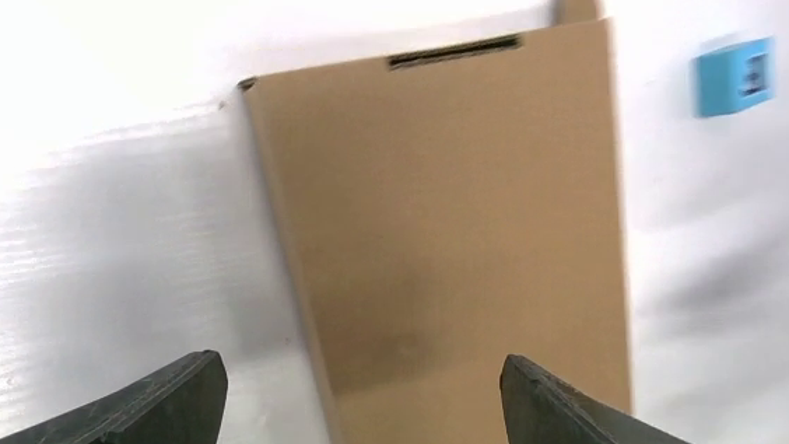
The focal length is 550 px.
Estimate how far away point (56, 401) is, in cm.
17.7
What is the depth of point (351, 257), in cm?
17.4
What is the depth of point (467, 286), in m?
0.195
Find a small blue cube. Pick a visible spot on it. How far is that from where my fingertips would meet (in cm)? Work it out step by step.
Where the fingertips would meet: pixel (361, 362), depth: about 15.0 cm
Small blue cube: pixel (736, 76), depth: about 25.8 cm
Ahead = object depth - fingertip depth = 25.8 - 15.0 = 10.8 cm
Right of the fingertips: about 17.5 cm
Down from the fingertips: about -12.4 cm
Distance = sqrt(ahead^2 + right^2 + down^2) = sqrt(10.8^2 + 17.5^2 + (-12.4)^2) = 24.0 cm
